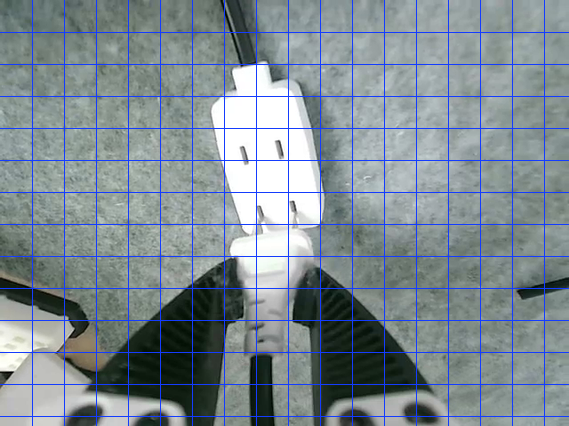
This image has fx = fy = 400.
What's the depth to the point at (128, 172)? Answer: Relative to the camera, the point at (128, 172) sits at a depth of 158 millimeters.
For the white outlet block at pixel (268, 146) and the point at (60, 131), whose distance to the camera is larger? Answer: Given the white outlet block at pixel (268, 146) and the point at (60, 131), the farther one from the lens is the point at (60, 131).
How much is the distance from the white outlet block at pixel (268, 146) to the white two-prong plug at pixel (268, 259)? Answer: From the white outlet block at pixel (268, 146) to the white two-prong plug at pixel (268, 259) it is 36 millimeters.
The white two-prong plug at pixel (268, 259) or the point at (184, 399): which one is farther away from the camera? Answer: Given the white two-prong plug at pixel (268, 259) and the point at (184, 399), the farther one from the lens is the white two-prong plug at pixel (268, 259).
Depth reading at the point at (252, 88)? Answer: The distance between the lens and the point at (252, 88) is 124 millimeters.
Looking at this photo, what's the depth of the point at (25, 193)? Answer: The z-distance from the camera to the point at (25, 193) is 167 millimeters.
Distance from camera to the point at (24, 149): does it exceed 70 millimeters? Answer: yes
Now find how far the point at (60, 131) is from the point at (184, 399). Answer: The distance from the point at (184, 399) to the point at (60, 131) is 119 millimeters.
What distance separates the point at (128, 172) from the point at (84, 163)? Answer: The Euclidean distance from the point at (128, 172) to the point at (84, 163) measures 17 millimeters.
